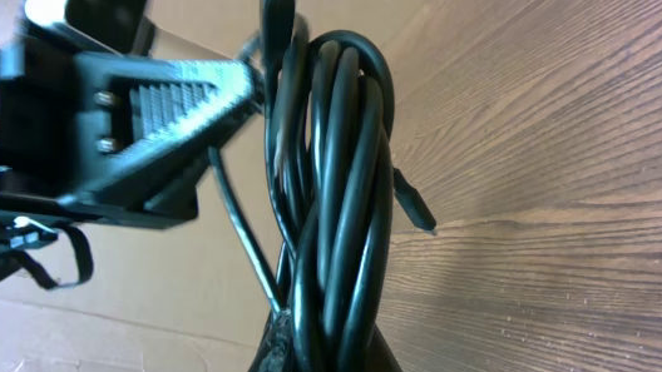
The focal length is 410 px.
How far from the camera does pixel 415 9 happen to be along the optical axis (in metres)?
0.650

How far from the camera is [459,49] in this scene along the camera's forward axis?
1.602ft

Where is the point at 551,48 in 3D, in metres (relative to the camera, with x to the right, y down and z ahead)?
(0.190, -0.119, 0.343)

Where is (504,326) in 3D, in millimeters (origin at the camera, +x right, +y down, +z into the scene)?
(132, 107, 306)

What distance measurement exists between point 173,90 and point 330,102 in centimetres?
10.8

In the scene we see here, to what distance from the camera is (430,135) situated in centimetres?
49.3

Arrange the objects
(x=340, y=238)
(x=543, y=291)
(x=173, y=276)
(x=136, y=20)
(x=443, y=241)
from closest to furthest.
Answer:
(x=340, y=238)
(x=136, y=20)
(x=543, y=291)
(x=443, y=241)
(x=173, y=276)

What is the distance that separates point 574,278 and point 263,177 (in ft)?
2.620

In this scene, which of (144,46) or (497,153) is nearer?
(144,46)

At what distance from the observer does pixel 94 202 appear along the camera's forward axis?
16.2 cm

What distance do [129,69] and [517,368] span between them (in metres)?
0.302

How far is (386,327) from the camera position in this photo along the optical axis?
1.514 feet

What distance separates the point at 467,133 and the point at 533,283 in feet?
0.599

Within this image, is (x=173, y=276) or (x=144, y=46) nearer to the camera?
(x=144, y=46)

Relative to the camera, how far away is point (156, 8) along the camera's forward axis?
820 millimetres

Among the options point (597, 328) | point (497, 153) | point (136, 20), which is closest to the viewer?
point (136, 20)

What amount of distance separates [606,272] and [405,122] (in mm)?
365

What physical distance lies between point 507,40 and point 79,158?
39.2 centimetres

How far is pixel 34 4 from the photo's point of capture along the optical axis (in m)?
0.185

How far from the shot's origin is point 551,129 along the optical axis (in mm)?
318

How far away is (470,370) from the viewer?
32.4cm

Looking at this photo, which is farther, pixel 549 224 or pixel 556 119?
pixel 556 119

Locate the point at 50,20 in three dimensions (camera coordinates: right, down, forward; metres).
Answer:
(-0.126, -0.074, 0.183)
